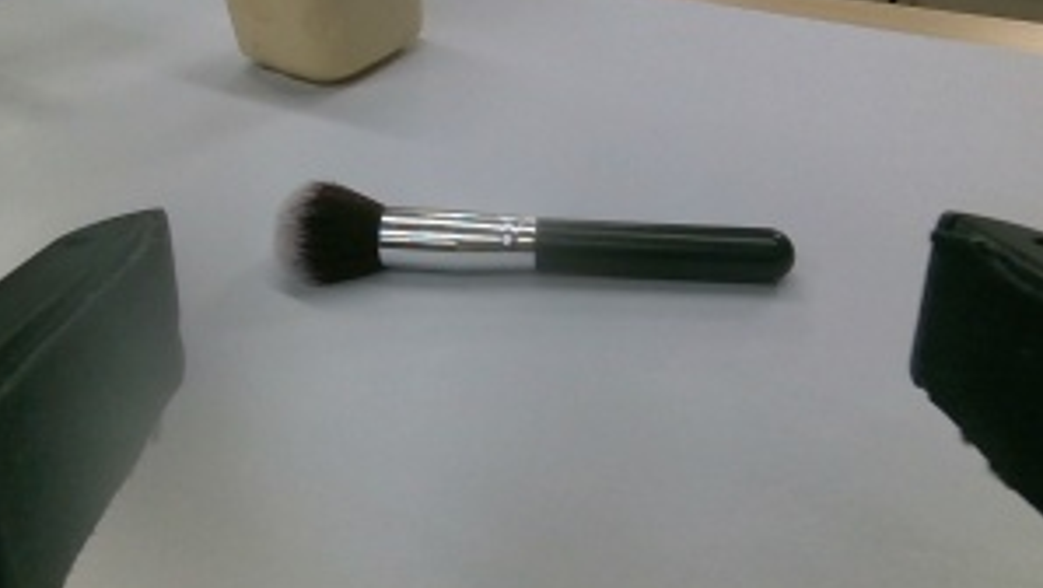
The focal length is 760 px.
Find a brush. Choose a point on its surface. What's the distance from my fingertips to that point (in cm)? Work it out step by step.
Where the fingertips would meet: pixel (534, 243), depth ≈ 11.2 cm
Brush: pixel (348, 236), depth ≈ 24.6 cm
Forward = object depth − fingertip depth = 24.6 − 11.2 = 13.4 cm
Right of the fingertips ≈ -4.9 cm
Down from the fingertips ≈ 0.8 cm
Straight-line distance = √(forward² + right² + down²) = √(13.4² + (-4.9)² + 0.8²) = 14.3 cm
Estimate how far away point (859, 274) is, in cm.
23.8
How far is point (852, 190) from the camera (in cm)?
27.5
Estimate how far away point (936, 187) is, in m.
0.27
